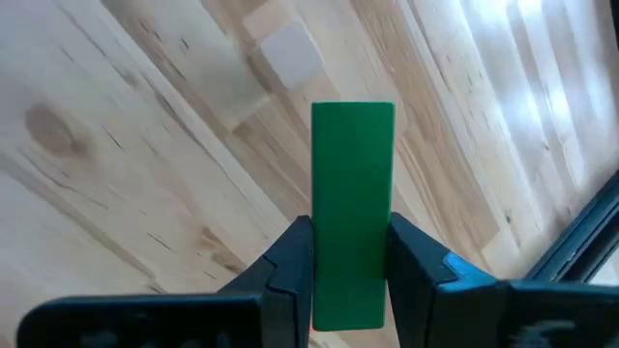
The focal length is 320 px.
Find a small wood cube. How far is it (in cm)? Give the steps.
Pixel: (287, 52)
Edge pixels: (278, 32), (307, 78)
Apparent span = sqrt((307 - 278)^2 + (78 - 32)^2) = 54 px
True span ≈ 3.6 cm
Distance = focal length * true span / apparent span = 320 * 3.6 / 54 = 21.3 cm
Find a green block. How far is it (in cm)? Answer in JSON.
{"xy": [353, 194], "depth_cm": 9.2}
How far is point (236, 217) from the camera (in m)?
0.221
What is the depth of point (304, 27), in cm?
21.4
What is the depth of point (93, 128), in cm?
17.7
